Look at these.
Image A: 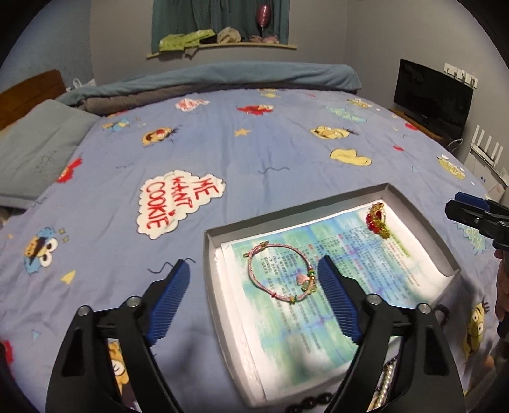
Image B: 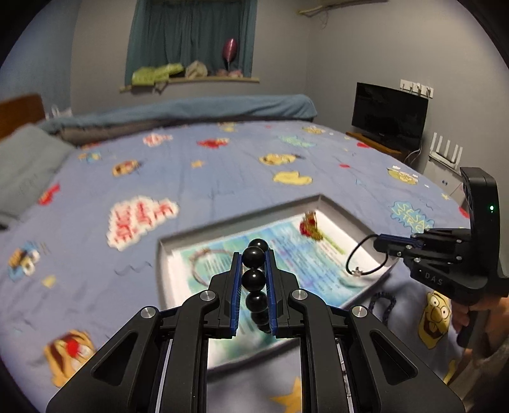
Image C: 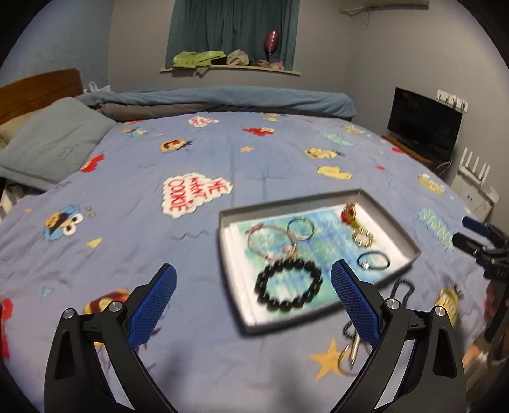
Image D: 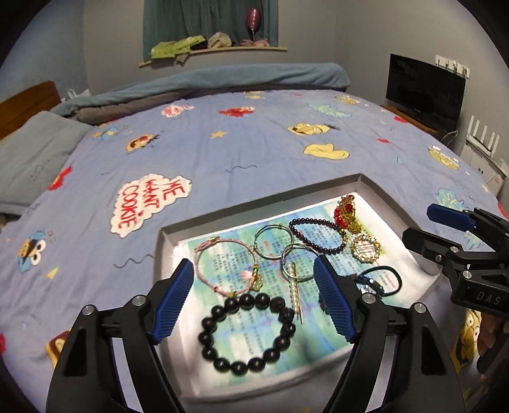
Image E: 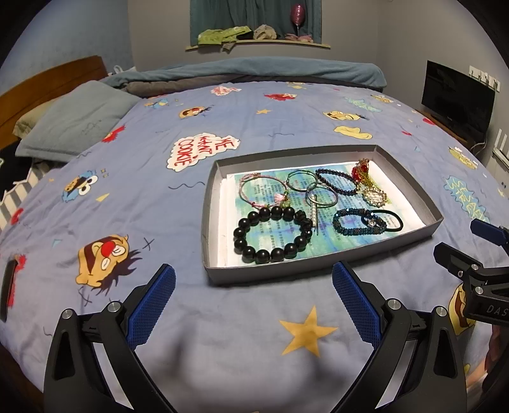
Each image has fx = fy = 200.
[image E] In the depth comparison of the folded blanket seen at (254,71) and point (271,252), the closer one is point (271,252).
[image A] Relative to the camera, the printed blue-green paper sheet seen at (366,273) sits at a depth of 199 mm.
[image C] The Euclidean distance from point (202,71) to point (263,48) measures 1098 mm.
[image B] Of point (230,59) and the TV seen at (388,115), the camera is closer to the TV seen at (388,115).
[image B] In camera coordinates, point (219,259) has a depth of 269 mm.
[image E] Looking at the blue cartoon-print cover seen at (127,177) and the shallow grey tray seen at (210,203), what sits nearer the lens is the shallow grey tray.
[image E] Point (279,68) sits 910 mm from the camera.
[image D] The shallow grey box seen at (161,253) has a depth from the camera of 198 mm.
